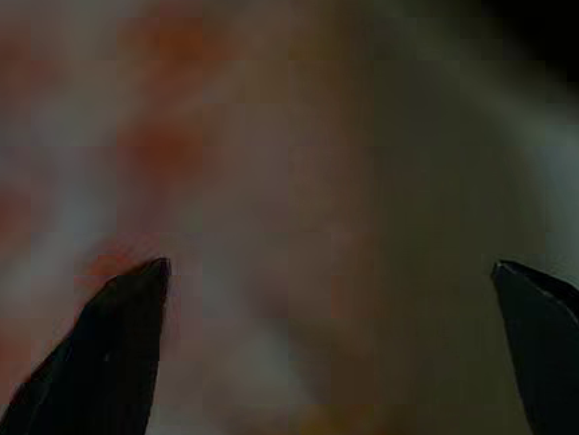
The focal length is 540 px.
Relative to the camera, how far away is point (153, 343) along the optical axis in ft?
0.327

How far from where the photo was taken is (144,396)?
0.301ft

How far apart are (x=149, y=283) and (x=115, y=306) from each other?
0.042 ft

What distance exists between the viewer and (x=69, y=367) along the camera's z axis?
77mm

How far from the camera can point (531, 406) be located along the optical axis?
3.80 inches

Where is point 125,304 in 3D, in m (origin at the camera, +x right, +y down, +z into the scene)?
(-0.027, 0.014, 0.089)

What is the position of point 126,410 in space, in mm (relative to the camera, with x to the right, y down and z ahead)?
(-25, 30, 84)

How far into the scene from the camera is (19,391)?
75mm

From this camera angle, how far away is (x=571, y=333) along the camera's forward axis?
0.084 meters

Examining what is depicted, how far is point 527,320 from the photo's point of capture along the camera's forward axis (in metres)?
0.099

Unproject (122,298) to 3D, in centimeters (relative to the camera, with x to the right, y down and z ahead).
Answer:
(-2.7, 1.3, 8.9)

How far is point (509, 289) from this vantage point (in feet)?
0.345

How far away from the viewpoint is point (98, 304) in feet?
0.286
